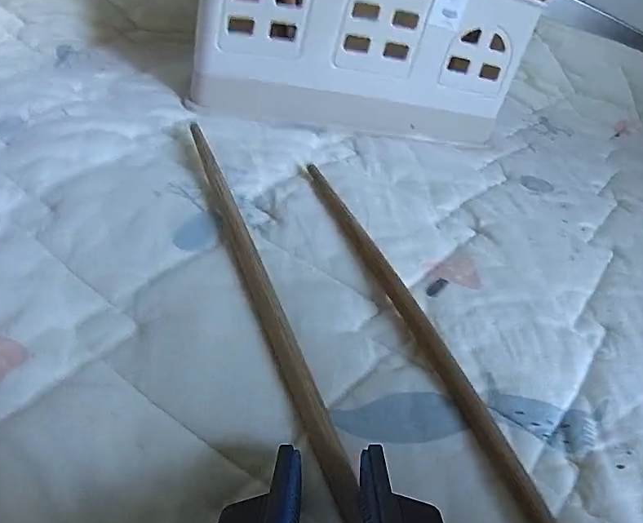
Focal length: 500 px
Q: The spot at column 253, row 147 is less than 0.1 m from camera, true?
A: No
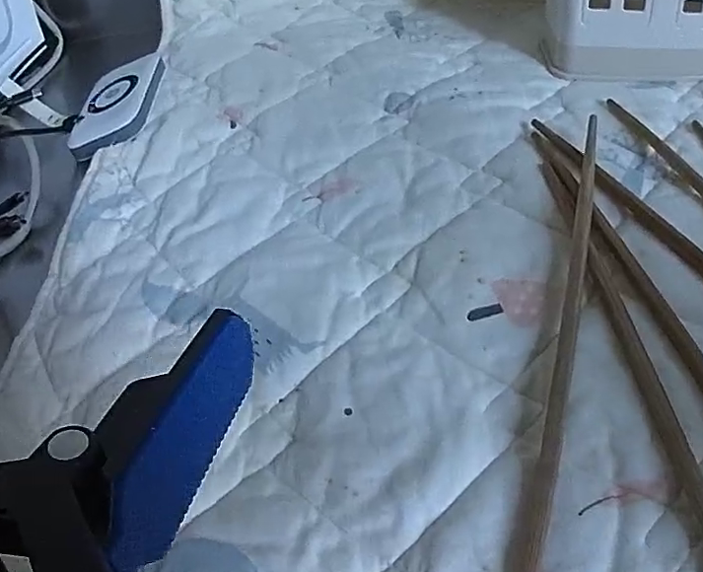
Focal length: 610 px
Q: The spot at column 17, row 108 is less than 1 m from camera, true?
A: Yes
